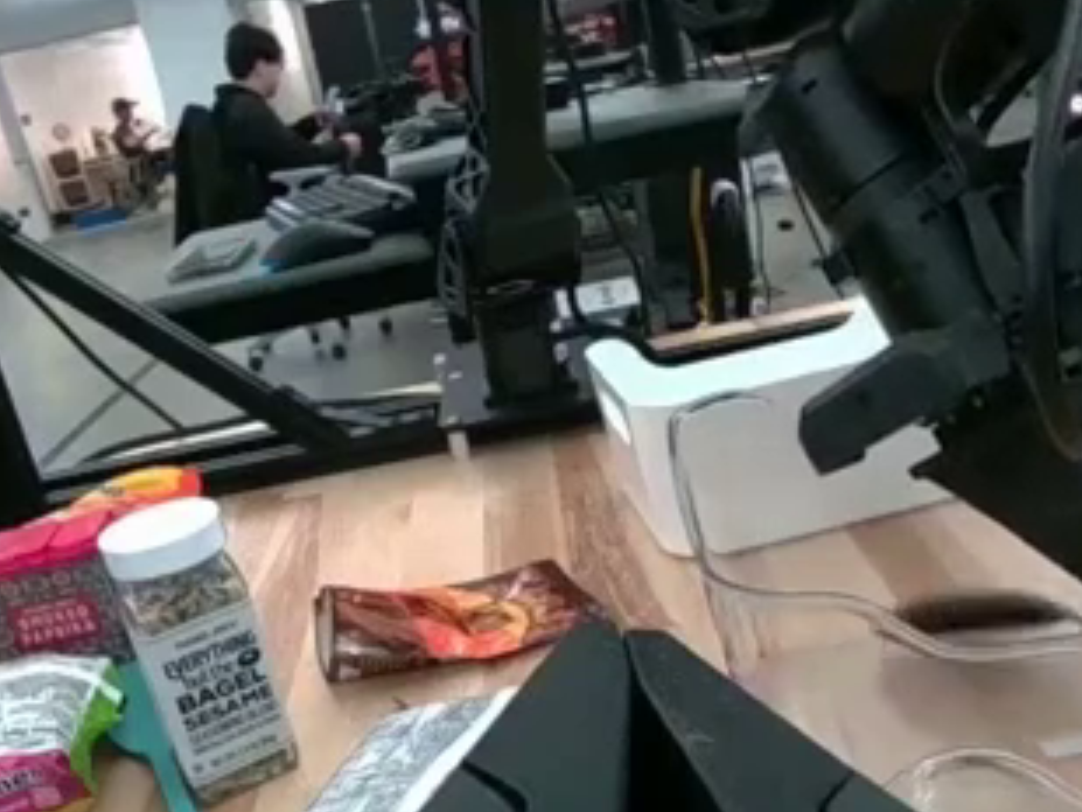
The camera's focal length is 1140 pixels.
would the white label at (204, 666) be more than 2 cm across
yes
Looking at this picture, how long is the seasoning bottle at (180, 582)? Report lengths in cm. Leave out the unit.
11
How wide does the seasoning bottle at (180, 582) measure? Report lengths in cm. Leave out the unit.
5
What's the depth to the white label at (204, 666)? Report lengths in cm. Leave out the unit.
42
